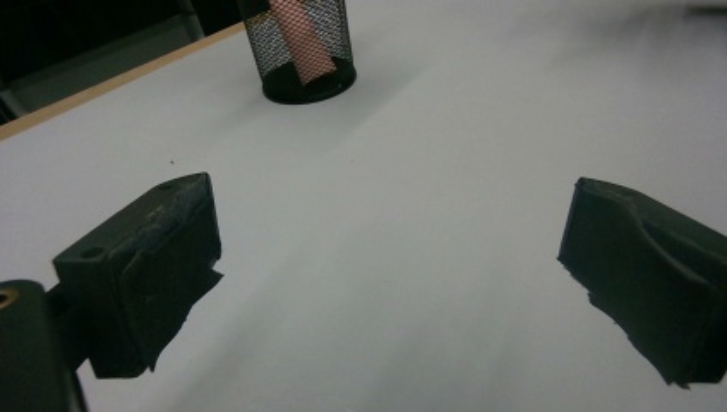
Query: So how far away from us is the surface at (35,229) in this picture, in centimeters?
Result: Roughly 22.4 cm.
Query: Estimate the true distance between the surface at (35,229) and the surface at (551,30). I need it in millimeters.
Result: roughly 452 mm
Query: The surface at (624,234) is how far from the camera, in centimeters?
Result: That's 7.0 cm.
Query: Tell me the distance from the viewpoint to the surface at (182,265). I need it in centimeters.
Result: Maybe 7.9 cm.
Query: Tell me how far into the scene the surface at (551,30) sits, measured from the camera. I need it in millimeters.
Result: Maybe 366 mm.
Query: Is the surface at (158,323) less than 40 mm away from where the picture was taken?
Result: no
